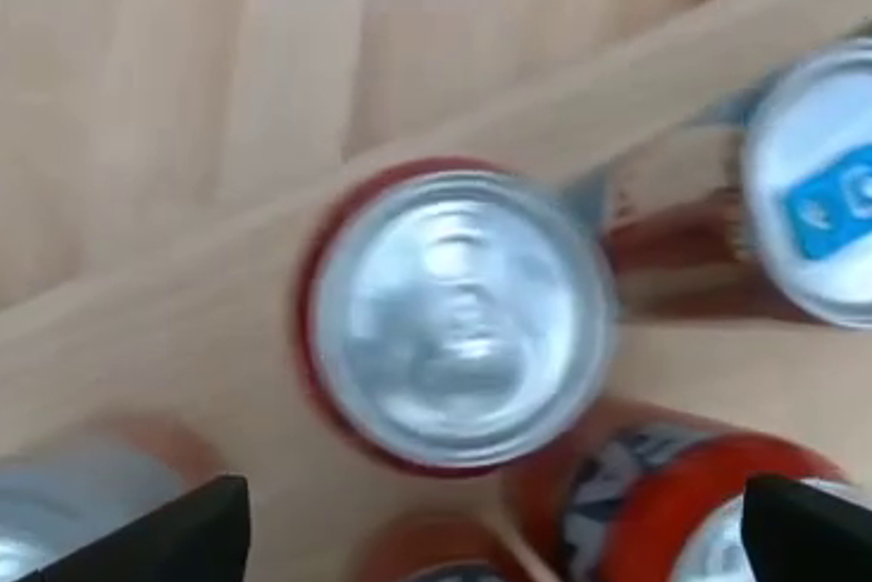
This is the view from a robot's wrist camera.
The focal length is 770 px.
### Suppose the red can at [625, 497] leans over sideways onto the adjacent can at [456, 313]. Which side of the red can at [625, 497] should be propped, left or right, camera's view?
Left

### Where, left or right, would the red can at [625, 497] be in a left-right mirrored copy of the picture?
Left

